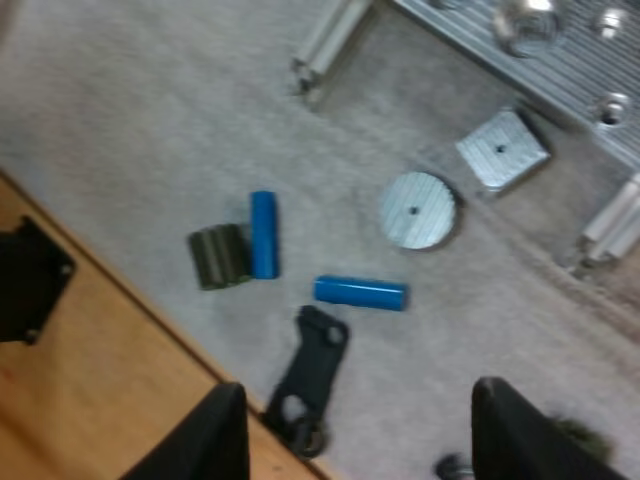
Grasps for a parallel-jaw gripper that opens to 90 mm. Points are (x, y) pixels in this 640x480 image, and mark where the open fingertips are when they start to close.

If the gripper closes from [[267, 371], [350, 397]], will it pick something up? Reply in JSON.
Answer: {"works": true}

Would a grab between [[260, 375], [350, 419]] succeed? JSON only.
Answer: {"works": true}

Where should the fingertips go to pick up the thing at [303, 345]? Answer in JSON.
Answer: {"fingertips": [[273, 367], [348, 394]]}

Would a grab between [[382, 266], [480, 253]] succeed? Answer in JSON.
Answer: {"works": false, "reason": "slips"}

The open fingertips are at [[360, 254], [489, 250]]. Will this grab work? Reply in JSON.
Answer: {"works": false, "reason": "slips"}

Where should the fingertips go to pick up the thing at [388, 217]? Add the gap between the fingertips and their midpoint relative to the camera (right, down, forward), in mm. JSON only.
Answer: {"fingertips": [[406, 263], [442, 163]], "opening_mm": 70, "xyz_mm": [64, -24, 404]}

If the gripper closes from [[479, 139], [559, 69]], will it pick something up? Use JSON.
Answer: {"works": false, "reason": "finger_hits_object"}

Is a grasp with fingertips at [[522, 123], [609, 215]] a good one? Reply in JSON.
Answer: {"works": false, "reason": "finger_hits_object"}

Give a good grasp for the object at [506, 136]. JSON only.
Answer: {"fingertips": [[463, 185], [548, 125]]}

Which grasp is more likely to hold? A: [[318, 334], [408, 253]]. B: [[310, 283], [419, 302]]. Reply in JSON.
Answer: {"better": "B", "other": "blocked"}

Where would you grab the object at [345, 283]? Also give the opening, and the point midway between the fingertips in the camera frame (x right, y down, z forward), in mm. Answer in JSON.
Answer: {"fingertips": [[360, 321], [365, 264]], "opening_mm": 40, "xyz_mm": [24, 30, 423]}

